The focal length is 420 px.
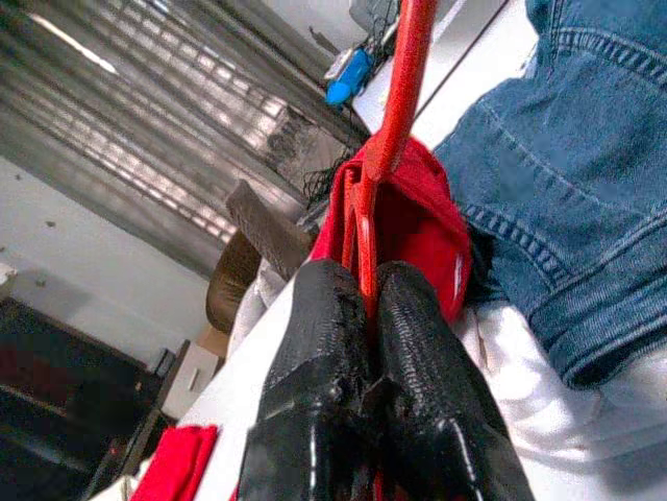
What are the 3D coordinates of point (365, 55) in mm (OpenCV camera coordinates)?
(97, -589, 1288)

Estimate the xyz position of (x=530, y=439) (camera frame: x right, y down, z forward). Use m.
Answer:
(0.083, 0.081, 0.176)

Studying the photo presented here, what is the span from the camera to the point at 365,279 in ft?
0.273

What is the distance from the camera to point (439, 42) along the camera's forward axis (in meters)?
0.779

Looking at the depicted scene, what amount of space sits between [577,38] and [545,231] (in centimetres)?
13.5

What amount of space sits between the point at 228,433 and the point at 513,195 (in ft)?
1.737

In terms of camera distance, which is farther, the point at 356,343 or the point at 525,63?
the point at 525,63

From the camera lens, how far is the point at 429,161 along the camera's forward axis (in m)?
0.228

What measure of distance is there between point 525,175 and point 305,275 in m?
0.197

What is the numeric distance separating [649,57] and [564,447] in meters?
0.178

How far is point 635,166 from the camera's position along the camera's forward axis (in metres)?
0.188

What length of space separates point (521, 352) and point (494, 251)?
5.7cm

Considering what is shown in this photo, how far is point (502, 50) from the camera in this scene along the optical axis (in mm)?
498

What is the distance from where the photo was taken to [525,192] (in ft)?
0.739

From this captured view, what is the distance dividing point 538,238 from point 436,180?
57 mm

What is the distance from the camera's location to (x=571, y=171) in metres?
0.209

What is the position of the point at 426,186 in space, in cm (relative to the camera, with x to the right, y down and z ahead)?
(4.5, -3.0, 20.3)

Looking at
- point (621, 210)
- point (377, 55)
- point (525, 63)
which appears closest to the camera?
point (621, 210)

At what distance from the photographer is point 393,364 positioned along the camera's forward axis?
0.211 ft

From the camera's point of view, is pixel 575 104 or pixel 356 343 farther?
pixel 575 104

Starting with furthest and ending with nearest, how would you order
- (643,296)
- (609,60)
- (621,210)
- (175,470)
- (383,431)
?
(175,470)
(609,60)
(621,210)
(643,296)
(383,431)

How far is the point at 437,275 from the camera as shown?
22.5 cm

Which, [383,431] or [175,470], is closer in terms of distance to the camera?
[383,431]
